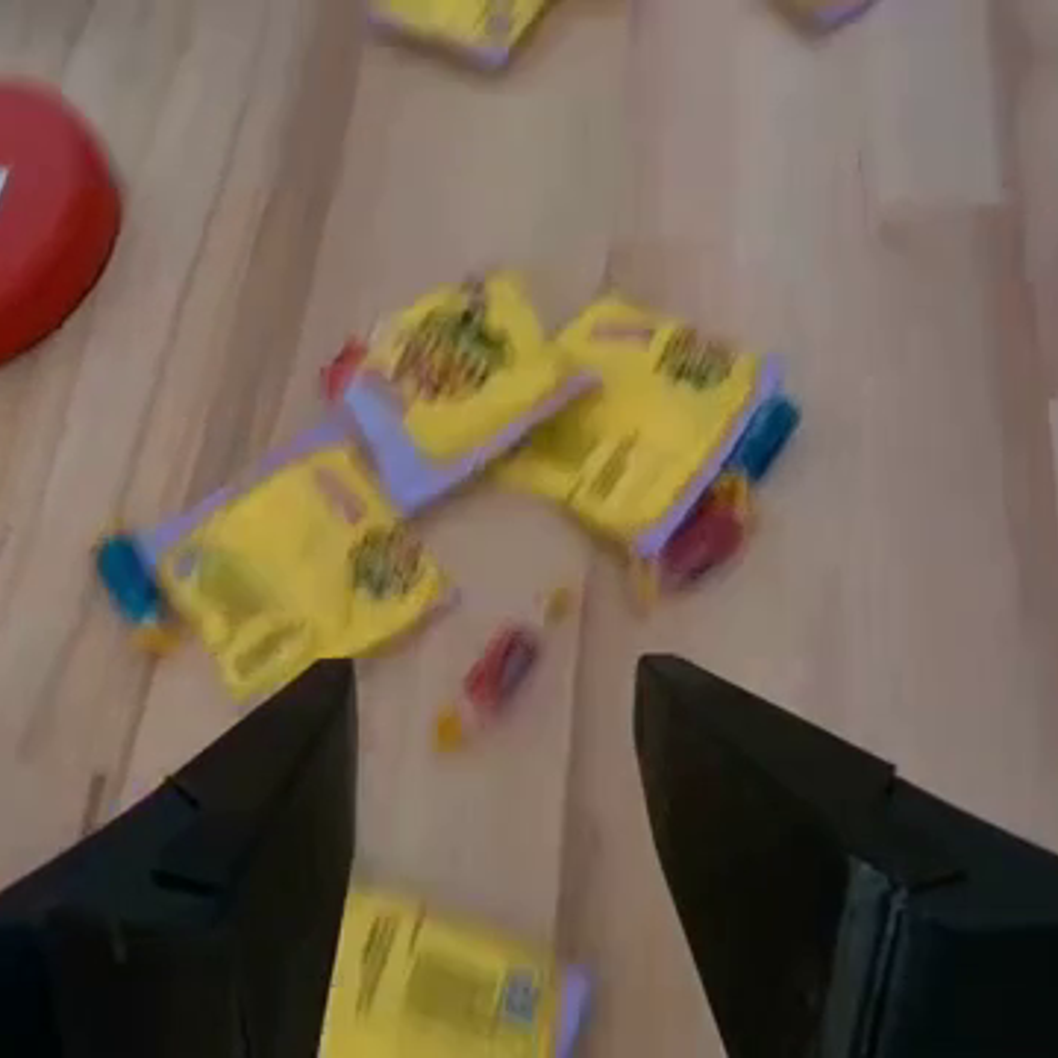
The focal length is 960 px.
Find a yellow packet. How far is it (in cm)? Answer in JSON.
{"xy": [295, 571], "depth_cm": 30.4}
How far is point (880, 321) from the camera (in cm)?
32.0
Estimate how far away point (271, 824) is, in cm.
6.7
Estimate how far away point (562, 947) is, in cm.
26.0
